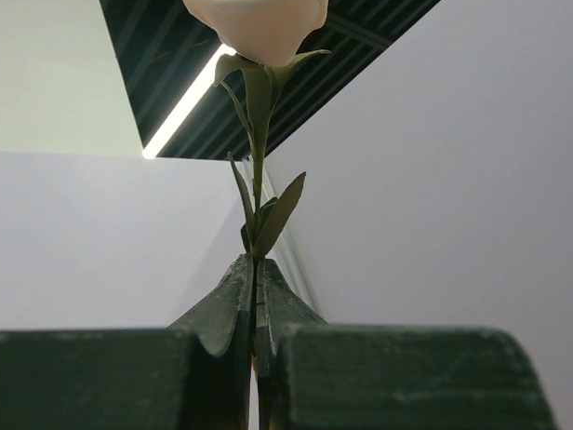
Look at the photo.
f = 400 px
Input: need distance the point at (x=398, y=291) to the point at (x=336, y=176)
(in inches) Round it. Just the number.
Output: 9
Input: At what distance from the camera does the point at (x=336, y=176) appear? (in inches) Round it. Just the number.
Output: 29
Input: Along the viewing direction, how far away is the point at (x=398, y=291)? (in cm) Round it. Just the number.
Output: 66
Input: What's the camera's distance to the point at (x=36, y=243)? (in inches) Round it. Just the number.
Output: 21
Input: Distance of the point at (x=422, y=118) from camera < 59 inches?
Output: yes
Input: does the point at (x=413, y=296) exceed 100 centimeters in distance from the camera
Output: no
